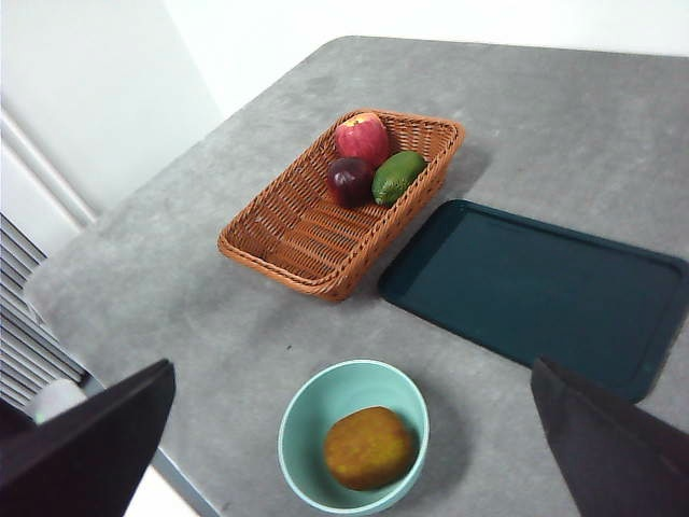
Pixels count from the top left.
From the wrist cam's point of view, where is the orange-brown fruit relative to the gripper's aim, horizontally and vertically?
right: 1.2 centimeters; down: 20.2 centimeters

distance gripper fingertips→the plate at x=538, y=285?
39.6 centimeters

How much up-down offset separates the teal-green bowl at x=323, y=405 from the TCP's approach line in the tool frame?
down: 20.2 centimeters

How far ahead of the fingertips is the teal-green bowl, measured along the gripper's pointing direction?
24.3 centimeters

how much left or right till im lined up with the teal-green bowl
left: 2.6 centimeters

